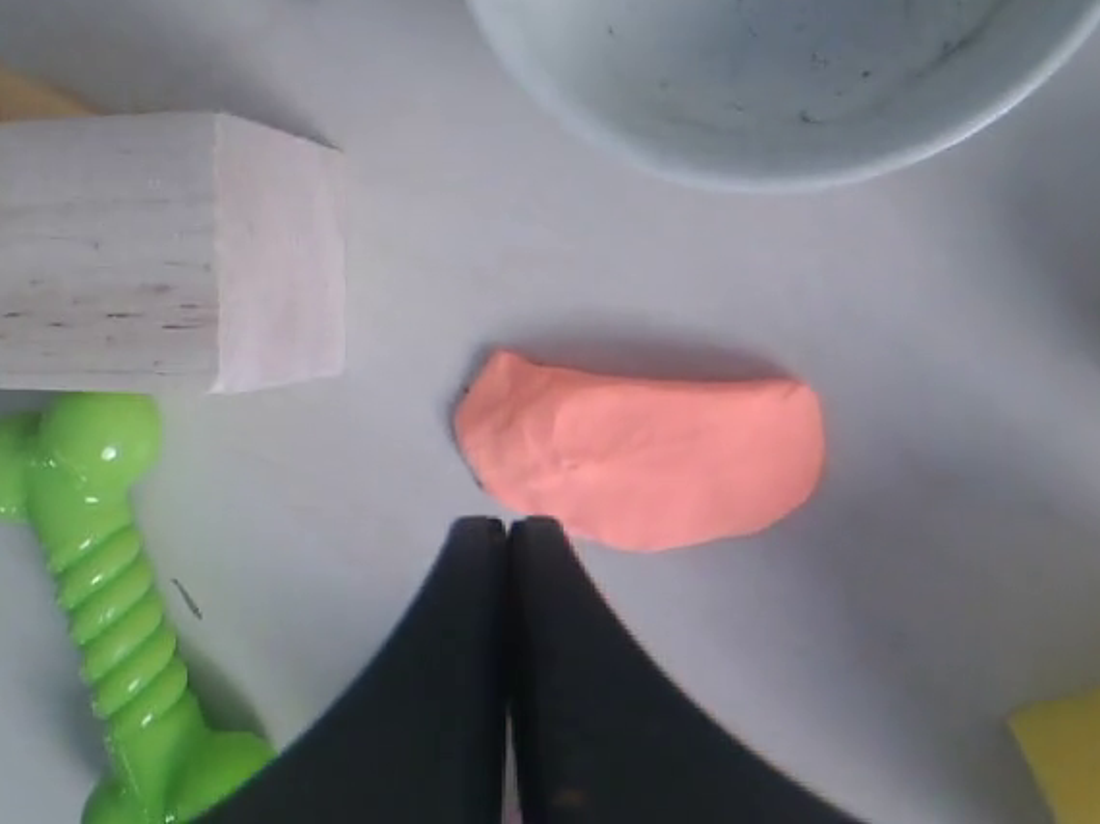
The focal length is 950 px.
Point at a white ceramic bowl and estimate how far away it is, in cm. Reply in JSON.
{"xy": [734, 130], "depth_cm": 20.9}
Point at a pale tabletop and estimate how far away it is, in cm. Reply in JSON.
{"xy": [404, 253], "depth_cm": 25.6}
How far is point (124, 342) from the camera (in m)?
0.212
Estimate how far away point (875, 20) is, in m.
0.217
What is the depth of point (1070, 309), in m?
0.213
